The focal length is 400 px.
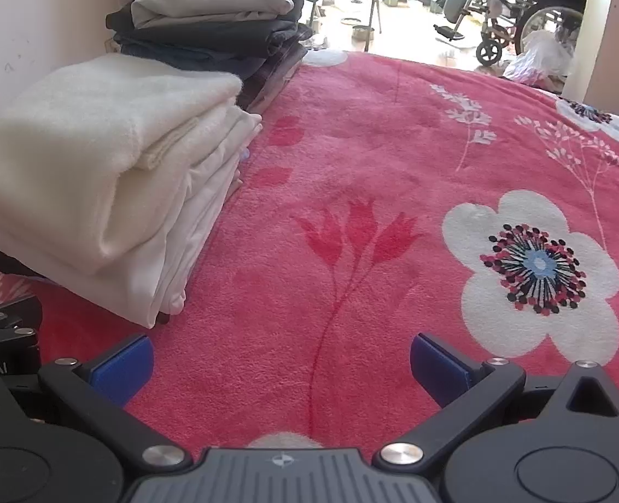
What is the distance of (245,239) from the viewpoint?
16.43 inches

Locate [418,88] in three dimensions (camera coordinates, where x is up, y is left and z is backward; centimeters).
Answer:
(27.4, -18.9, -64.1)

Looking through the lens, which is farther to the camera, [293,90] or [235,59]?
[293,90]

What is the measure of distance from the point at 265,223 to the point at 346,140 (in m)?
0.189

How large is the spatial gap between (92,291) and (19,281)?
0.541 feet

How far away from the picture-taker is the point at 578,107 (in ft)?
2.139

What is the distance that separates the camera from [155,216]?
11.66 inches

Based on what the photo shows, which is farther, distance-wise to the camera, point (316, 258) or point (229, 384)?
point (316, 258)

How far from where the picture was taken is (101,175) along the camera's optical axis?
10.07 inches

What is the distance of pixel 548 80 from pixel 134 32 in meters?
1.780

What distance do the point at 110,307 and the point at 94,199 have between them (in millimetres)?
91

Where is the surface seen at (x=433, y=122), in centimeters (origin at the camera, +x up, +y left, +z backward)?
(19.1, -18.8, -57.4)

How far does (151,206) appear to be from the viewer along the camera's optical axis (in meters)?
0.293

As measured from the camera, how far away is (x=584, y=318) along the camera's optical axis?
0.351 m

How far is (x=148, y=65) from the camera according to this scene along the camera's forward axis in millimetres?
418

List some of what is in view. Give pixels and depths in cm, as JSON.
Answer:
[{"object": "wheelchair", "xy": [527, 7], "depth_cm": 157.8}]

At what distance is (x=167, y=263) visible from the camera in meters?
0.315

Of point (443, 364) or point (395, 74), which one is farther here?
point (395, 74)
